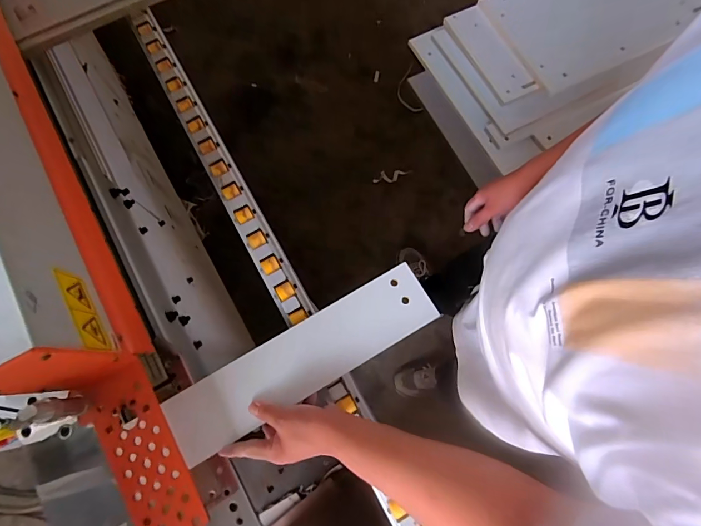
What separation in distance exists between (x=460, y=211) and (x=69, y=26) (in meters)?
1.294

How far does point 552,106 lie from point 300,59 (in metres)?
1.108

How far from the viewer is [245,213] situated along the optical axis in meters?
0.649

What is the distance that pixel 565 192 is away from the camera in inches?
12.14

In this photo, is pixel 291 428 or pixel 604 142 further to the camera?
pixel 291 428

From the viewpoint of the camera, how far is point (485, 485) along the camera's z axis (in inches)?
15.38

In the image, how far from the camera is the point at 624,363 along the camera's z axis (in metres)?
0.226

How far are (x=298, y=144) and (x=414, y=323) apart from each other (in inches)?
50.73

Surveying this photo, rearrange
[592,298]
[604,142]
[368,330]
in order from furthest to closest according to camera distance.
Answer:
[368,330]
[604,142]
[592,298]

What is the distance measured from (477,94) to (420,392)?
0.955 m

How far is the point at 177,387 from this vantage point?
0.574 meters

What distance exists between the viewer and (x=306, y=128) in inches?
66.30

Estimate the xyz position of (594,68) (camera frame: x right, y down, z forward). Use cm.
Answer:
(64.1, -51.0, 102.7)

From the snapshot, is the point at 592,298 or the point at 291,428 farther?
the point at 291,428

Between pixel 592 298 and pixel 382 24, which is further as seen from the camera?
pixel 382 24

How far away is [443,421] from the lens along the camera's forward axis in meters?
1.304

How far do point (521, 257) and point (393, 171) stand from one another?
1.360 meters

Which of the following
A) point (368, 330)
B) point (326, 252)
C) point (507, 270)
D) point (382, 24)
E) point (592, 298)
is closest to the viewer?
point (592, 298)

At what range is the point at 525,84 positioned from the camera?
1.019 meters

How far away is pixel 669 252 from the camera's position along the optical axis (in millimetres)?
216

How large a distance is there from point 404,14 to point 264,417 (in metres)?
1.998

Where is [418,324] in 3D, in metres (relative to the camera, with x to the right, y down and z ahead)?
(0.102, 0.092, 0.582)

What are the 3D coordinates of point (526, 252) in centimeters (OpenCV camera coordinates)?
(15.3, -0.9, 34.0)
